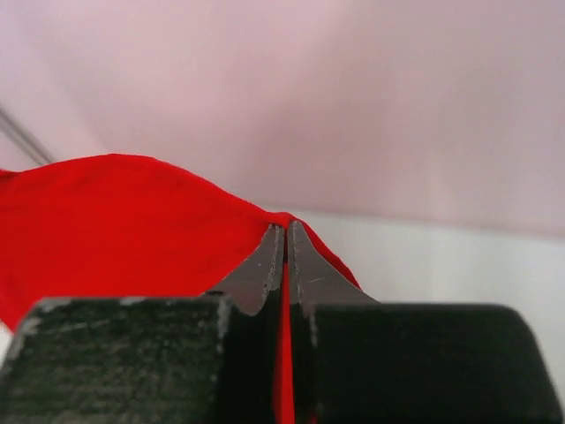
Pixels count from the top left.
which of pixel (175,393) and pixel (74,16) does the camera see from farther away pixel (74,16)
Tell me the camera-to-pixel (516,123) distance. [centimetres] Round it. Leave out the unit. 44
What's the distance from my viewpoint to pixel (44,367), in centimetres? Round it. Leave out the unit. 3
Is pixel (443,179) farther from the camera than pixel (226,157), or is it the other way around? pixel (226,157)
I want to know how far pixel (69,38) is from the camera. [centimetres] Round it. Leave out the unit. 55
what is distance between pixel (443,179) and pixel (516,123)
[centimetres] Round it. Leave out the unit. 13
